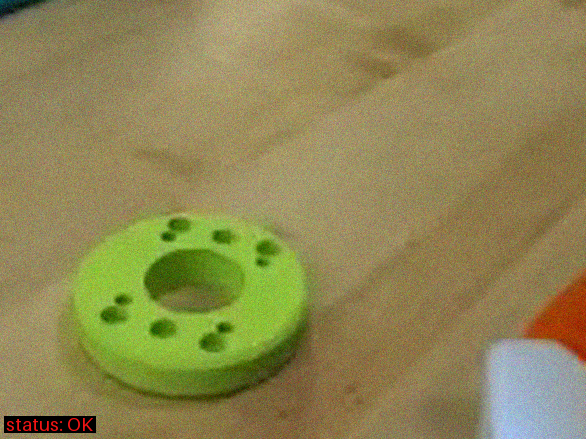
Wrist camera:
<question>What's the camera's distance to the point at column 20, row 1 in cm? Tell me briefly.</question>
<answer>Roughly 59.9 centimetres.</answer>
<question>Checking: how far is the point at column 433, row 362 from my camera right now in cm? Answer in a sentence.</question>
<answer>It's 39.2 centimetres away.</answer>
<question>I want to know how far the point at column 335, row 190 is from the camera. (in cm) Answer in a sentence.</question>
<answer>It's 48.0 centimetres away.</answer>
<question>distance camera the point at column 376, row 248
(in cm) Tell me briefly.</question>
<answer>44.7 centimetres, roughly.</answer>
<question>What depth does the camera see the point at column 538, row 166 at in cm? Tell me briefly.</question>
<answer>50.8 centimetres, roughly.</answer>
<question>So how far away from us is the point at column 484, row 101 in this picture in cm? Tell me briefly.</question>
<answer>Estimated at 55.7 centimetres.</answer>
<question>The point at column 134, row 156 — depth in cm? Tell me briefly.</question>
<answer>About 49.3 centimetres.</answer>
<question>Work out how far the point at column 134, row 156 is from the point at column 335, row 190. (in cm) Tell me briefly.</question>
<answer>Looks like 9.8 centimetres.</answer>
